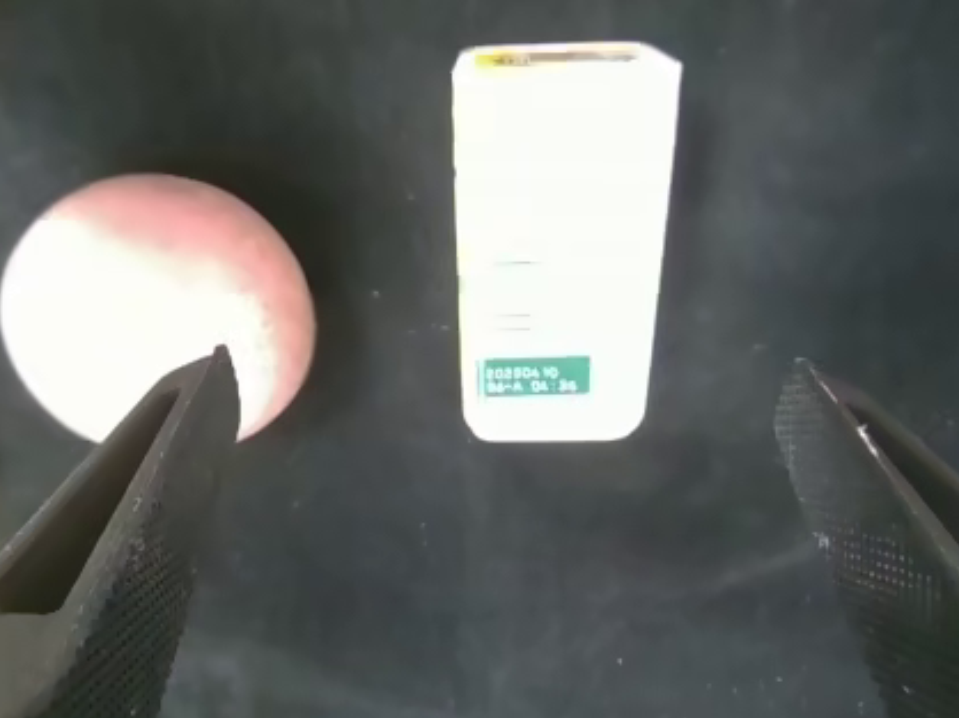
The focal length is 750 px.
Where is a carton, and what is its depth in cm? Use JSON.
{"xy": [563, 207], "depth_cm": 14.0}
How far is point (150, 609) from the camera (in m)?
0.092
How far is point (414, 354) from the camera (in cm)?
19.9
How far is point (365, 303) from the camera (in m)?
0.193
